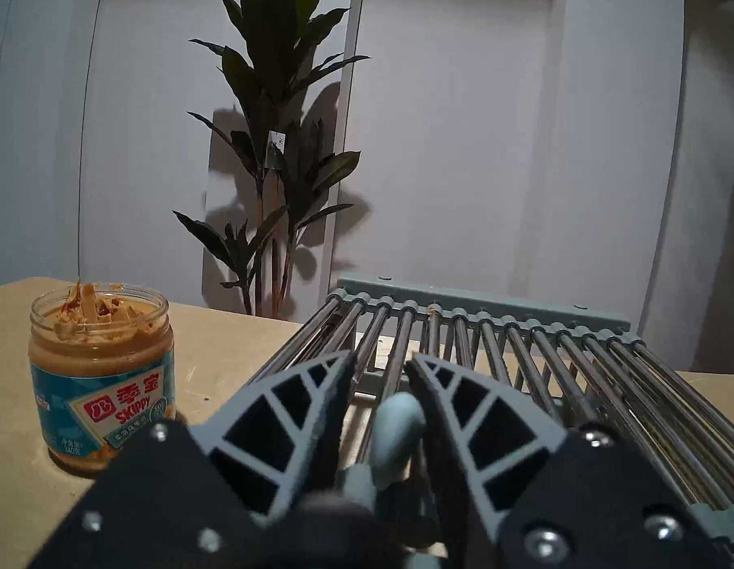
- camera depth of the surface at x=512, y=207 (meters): 1.61
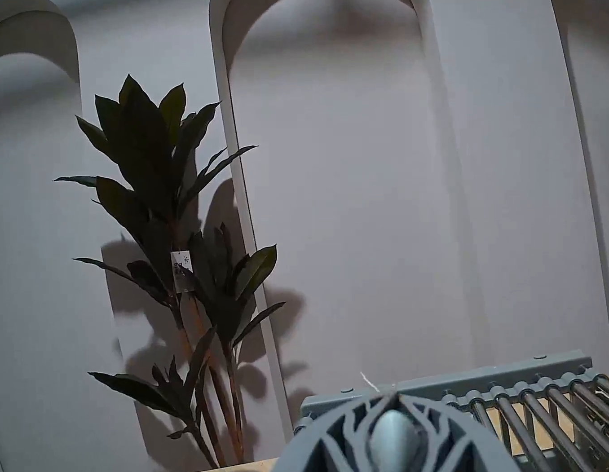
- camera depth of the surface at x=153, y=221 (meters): 1.34
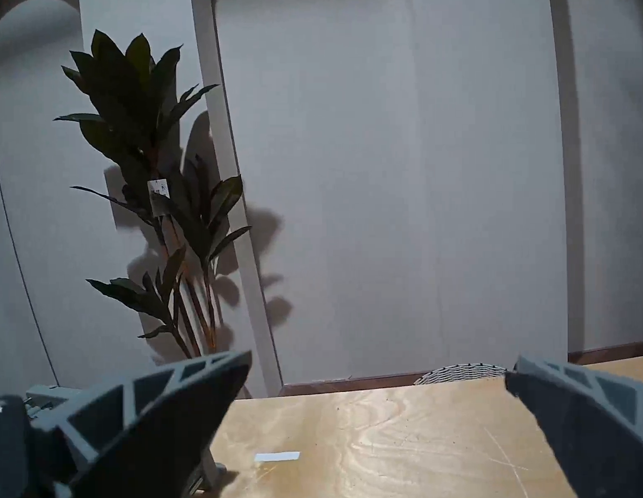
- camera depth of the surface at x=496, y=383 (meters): 0.42
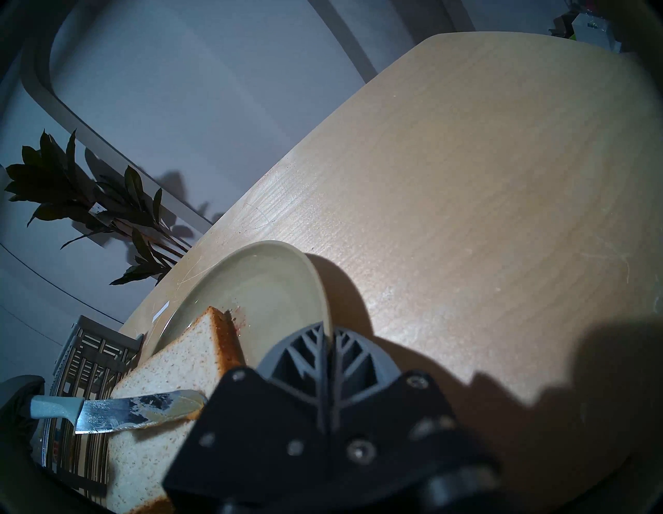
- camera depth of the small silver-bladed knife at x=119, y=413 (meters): 0.12
